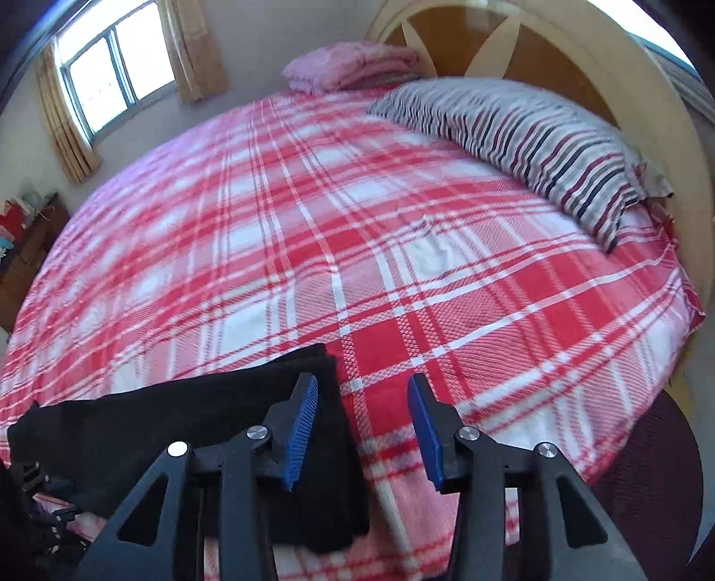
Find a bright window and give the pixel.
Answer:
(111, 75)

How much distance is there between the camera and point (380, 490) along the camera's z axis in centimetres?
11.9

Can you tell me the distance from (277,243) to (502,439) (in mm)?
278

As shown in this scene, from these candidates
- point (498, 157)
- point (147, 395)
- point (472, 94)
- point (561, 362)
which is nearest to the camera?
point (561, 362)

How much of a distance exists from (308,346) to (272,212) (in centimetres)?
24.4

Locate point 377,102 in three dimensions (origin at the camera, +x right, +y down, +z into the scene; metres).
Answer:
(0.045, -0.514, 0.544)

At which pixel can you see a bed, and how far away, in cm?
[357,214], 28.8 cm

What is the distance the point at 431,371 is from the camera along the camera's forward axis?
15.2cm

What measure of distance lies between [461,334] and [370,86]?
1015 millimetres

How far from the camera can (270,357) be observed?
186 millimetres

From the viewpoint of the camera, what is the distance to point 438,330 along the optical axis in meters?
0.169

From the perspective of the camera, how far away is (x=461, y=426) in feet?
0.259

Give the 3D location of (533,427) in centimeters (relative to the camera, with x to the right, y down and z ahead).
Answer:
(9.7, 6.7, 12.0)

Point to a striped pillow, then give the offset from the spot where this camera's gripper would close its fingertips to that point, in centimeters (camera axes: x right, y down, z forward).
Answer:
(513, 130), offset (22.0, -29.1, 15.7)

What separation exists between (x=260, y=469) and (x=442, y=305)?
0.499 ft

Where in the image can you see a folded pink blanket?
(349,67)

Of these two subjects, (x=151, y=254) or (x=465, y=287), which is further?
(x=151, y=254)

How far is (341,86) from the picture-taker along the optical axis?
0.727 m

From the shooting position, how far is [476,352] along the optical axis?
151 millimetres

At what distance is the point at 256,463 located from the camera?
66 millimetres
